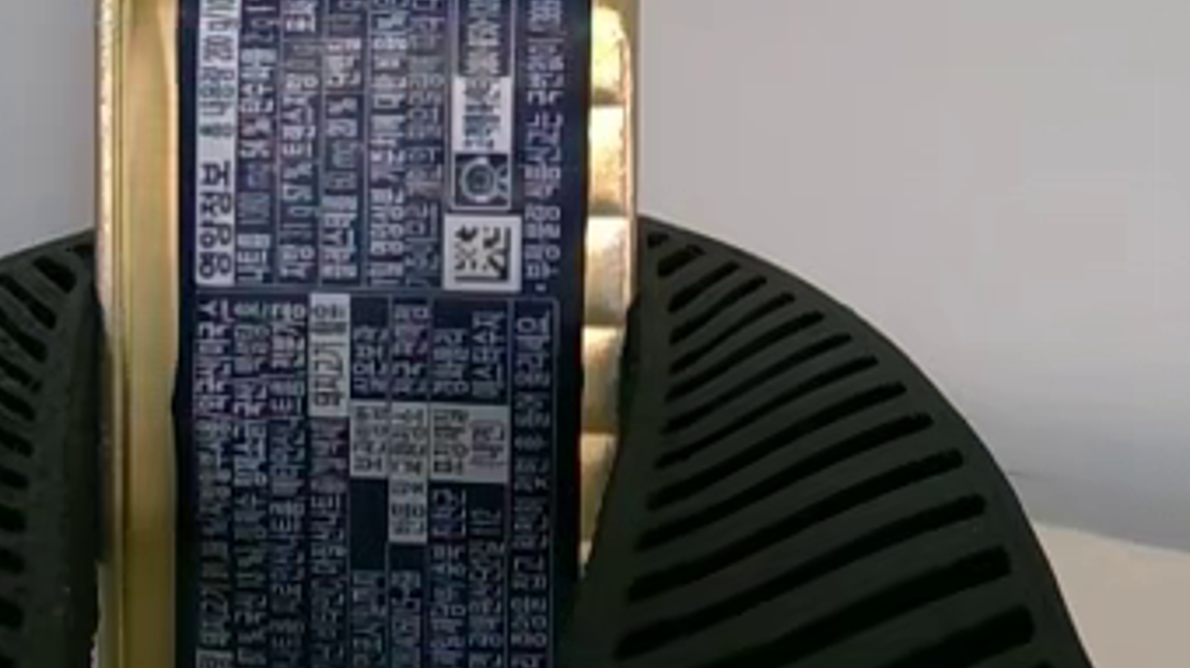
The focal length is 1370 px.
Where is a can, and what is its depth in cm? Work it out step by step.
Position in the image: (365, 92)
Edge pixels: (106, 346), (621, 346)
Size in the image = 621 - 106 = 515 px
True size ≈ 4.4 cm
Depth = focal length × true size / size in the image = 1370 × 4.4 / 515 = 11.7 cm
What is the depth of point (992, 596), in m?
0.085
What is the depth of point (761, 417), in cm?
10.3
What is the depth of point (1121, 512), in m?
0.660
